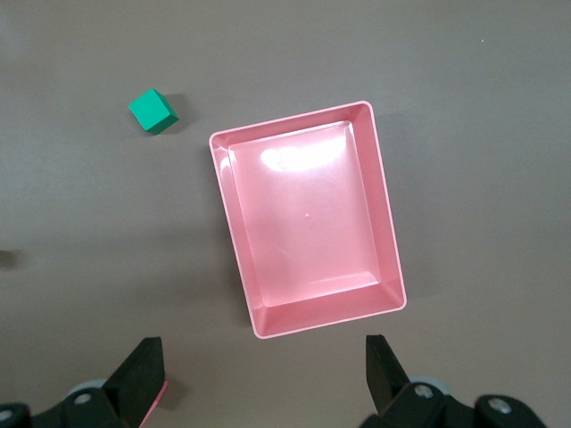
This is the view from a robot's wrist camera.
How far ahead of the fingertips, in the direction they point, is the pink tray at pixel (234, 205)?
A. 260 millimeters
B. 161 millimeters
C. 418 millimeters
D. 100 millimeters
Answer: C. 418 millimeters
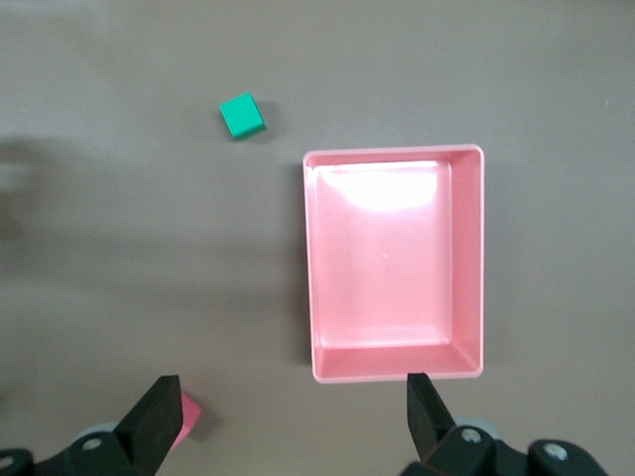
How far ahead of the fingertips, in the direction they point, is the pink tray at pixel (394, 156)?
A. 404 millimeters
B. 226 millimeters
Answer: A. 404 millimeters
